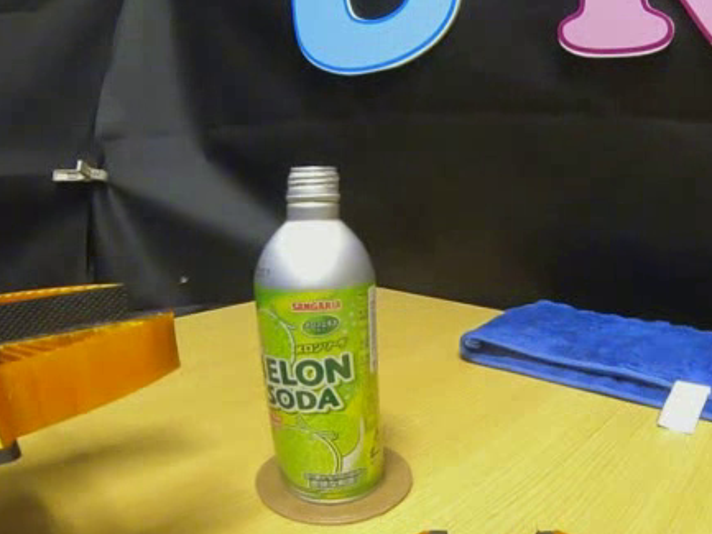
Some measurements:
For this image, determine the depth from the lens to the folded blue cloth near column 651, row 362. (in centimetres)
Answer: 42.3 cm
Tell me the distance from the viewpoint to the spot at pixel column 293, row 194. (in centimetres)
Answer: 27.1 cm
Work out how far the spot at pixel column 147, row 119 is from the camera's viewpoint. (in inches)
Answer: 42.7 in
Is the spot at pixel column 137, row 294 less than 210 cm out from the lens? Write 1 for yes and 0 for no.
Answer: 1
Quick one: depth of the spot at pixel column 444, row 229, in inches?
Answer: 27.6 in
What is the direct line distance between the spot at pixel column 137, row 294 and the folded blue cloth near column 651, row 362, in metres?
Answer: 1.038 m
